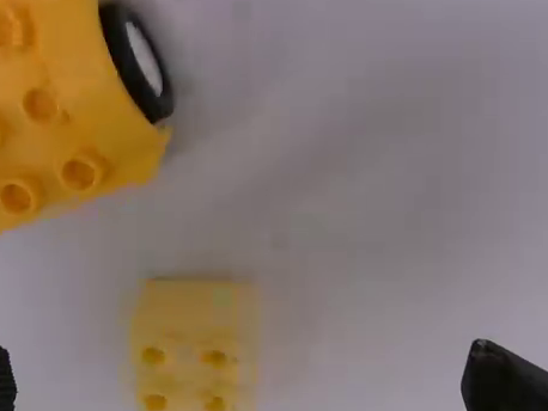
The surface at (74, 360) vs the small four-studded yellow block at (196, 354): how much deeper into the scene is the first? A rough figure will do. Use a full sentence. From the camera, the surface at (74, 360) is more distant than the small four-studded yellow block at (196, 354) by 3 centimetres.
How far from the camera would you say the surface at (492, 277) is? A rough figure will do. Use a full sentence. The range from the camera to the surface at (492, 277) is 13 centimetres.
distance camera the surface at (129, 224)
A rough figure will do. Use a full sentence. The depth of the surface at (129, 224) is 12 centimetres.
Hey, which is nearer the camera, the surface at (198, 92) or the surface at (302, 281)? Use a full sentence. The nearer to the camera, of the surface at (198, 92) and the surface at (302, 281), is the surface at (198, 92).
